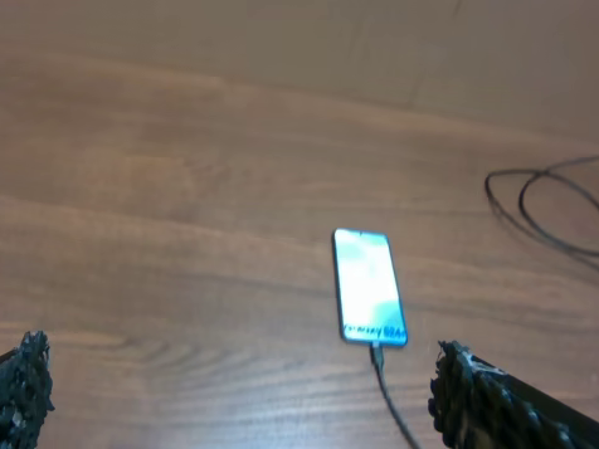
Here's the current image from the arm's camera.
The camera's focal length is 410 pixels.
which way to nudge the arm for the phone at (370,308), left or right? right
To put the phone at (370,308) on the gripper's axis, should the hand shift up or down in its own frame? down
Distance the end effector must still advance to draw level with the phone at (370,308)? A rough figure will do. 0.31 m
